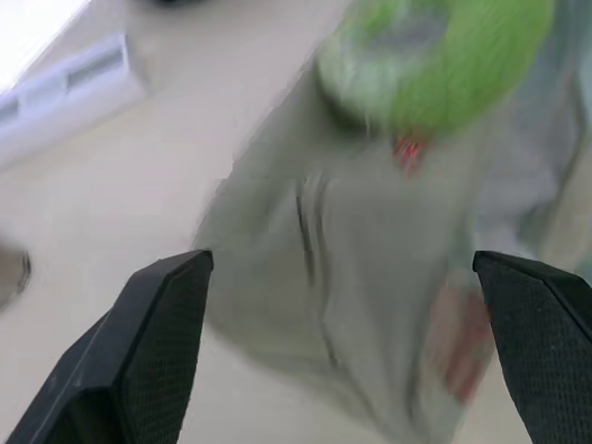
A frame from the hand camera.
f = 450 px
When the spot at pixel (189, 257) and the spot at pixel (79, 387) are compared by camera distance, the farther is the spot at pixel (189, 257).
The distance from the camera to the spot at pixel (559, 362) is 70 mm.
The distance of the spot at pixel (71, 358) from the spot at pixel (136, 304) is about 12 mm.
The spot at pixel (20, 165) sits 454 mm from the camera.
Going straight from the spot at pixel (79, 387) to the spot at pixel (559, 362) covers 72 mm.
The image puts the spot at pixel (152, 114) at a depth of 427 mm.
